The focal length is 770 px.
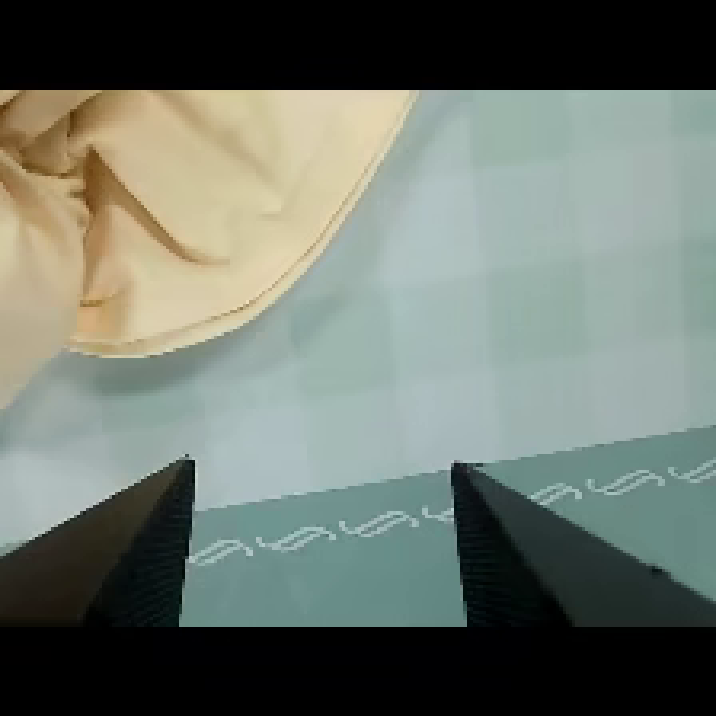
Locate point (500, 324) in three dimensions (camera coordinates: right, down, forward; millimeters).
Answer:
(66, -18, 305)

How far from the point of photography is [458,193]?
0.295 meters

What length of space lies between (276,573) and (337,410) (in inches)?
2.94

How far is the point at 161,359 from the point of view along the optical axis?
0.302 meters

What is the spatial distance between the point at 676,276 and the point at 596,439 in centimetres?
7.2

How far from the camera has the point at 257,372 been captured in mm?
305

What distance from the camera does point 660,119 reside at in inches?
11.53

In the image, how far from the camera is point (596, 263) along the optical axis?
11.90 inches

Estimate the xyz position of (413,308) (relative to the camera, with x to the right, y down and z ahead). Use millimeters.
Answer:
(32, -24, 302)

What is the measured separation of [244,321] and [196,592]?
0.386ft

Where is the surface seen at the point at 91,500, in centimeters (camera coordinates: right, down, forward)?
(-9.9, 5.3, 31.3)

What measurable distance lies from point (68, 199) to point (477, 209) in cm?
15.4

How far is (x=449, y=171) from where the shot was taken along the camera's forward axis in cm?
29.3

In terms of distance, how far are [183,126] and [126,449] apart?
128mm

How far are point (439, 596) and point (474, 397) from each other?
87mm

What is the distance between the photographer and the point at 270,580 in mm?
322

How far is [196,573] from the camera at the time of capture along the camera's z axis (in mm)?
319

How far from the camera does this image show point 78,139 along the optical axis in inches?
10.94
